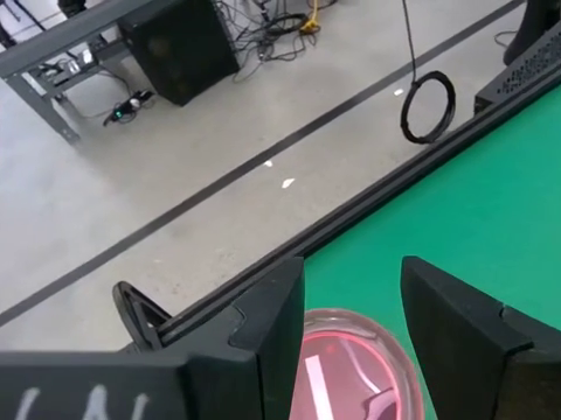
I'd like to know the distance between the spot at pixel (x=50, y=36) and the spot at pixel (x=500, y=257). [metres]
The distance is about 2.527 m.

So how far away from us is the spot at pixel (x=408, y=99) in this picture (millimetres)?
Roughly 1371 mm.

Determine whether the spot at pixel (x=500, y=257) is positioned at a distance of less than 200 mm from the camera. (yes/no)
no

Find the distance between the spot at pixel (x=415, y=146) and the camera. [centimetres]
Depth: 159.5 cm.

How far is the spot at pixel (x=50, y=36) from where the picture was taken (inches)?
About 85.2 in from the camera.

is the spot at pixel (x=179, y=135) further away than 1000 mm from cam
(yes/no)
yes

